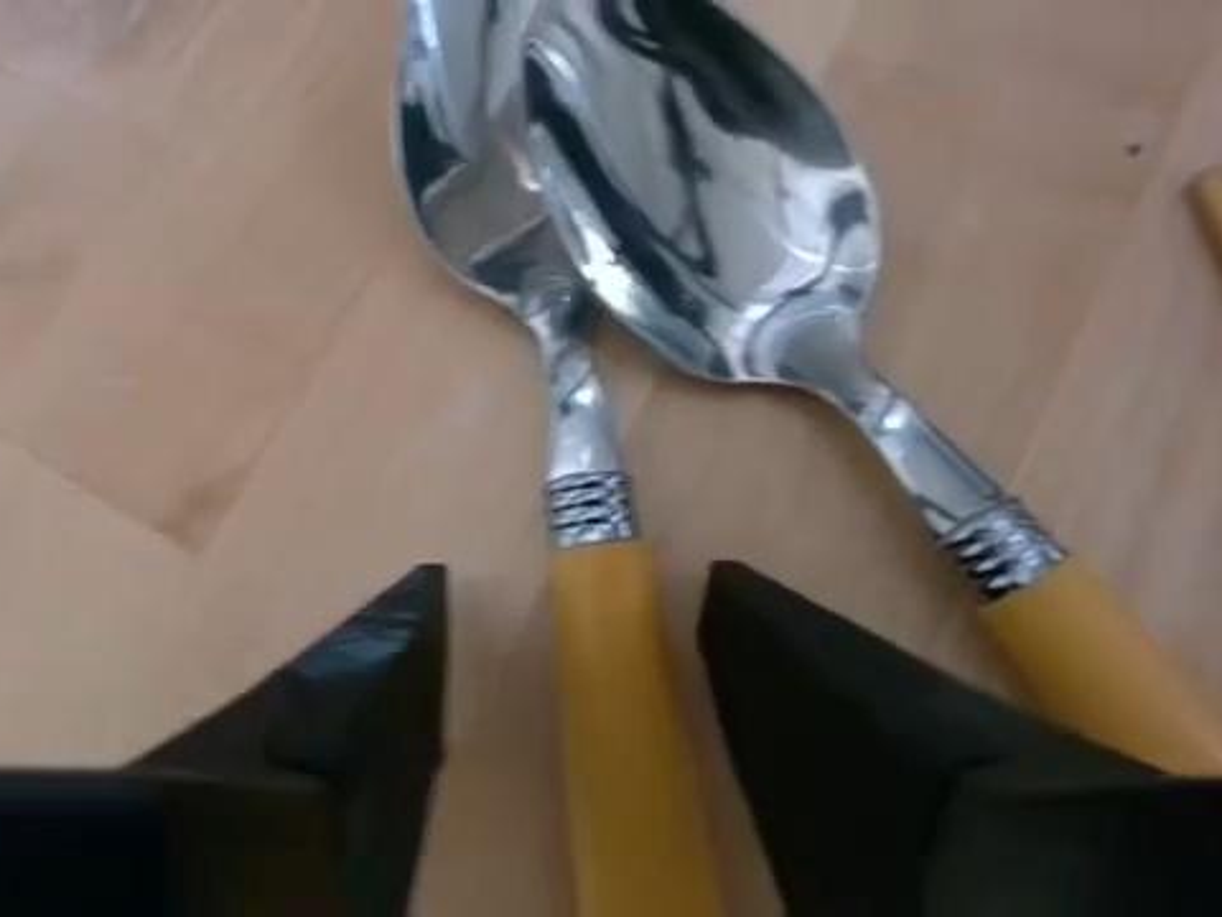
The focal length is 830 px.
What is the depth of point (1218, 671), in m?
0.081
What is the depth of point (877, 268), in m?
0.092
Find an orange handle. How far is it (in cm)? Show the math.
Position in the image: (637, 831)
Endpoints: (567, 741), (683, 727)
Size in the image = sqrt((683 - 567)^2 + (741 - 727)^2) = 117 px
Physical size ≈ 1.2 cm
Distance from the camera = focal length * physical size / size in the image = 830 * 1.2 / 117 = 8.5 cm
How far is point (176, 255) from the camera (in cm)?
11.2
